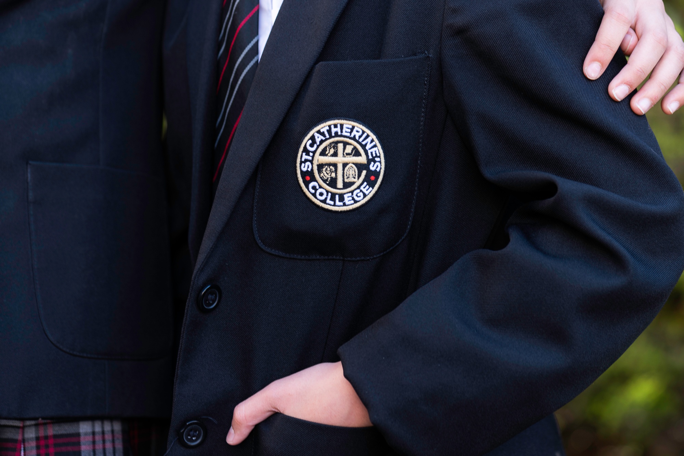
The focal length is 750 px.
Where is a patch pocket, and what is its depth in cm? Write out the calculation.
Location: (345, 162)
Edge pixels: (296, 257), (403, 58)
Span in pixels = √((403 − 296)² + (257 − 58)²) = 226 px
Actual span ≈ 17.0 cm
Distance = focal length × actual span ÷ span in pixels = 750 × 17.0 ÷ 226 = 56.4 cm
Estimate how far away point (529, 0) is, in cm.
52.5
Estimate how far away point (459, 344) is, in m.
0.512
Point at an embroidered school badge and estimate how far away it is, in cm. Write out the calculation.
Location: (340, 164)
Edge pixels: (332, 209), (347, 120)
Span in pixels = √((347 − 332)² + (209 − 120)²) = 90 px
Actual span ≈ 6.8 cm
Distance = focal length × actual span ÷ span in pixels = 750 × 6.8 ÷ 90 = 56.7 cm
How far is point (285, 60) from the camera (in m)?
0.559
